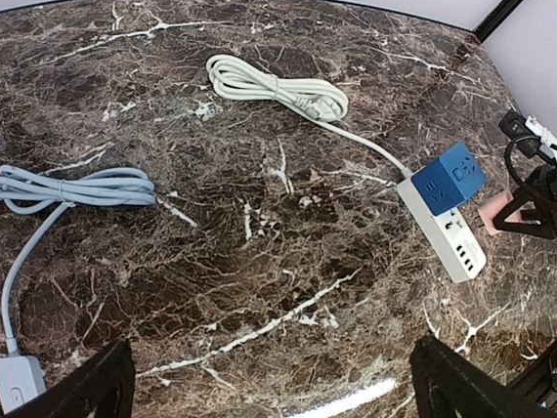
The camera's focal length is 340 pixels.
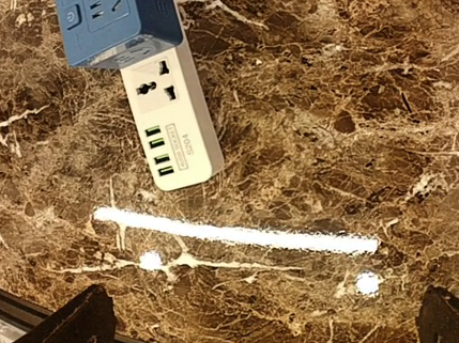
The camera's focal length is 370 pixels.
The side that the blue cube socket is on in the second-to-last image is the right.
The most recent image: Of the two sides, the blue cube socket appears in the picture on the left.
